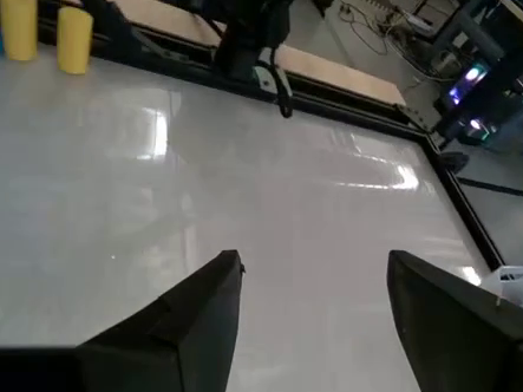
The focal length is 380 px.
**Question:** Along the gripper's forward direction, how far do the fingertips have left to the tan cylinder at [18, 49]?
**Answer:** The tan cylinder at [18, 49] is 31.9 centimetres ahead.

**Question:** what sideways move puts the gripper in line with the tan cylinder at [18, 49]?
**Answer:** About 27.0 centimetres left.

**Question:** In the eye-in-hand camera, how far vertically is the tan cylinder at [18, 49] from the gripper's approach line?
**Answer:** Offset is 6.9 centimetres up.

